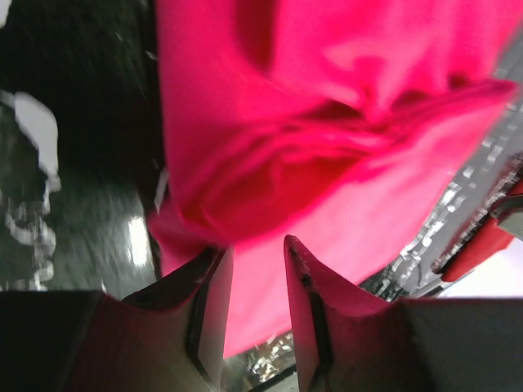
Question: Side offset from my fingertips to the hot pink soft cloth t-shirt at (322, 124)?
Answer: Right: 28 millimeters.

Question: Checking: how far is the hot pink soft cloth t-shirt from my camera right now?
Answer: 139 millimeters.

